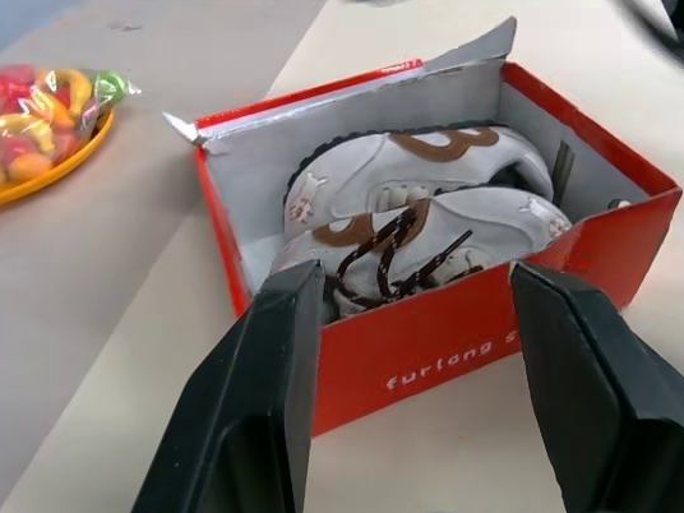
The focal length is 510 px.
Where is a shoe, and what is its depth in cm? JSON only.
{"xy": [360, 172], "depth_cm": 28.2}
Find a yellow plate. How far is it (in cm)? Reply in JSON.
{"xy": [86, 149], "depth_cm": 39.6}
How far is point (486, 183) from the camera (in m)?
0.28
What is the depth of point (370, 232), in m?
0.24
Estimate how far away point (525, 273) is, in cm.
9.6
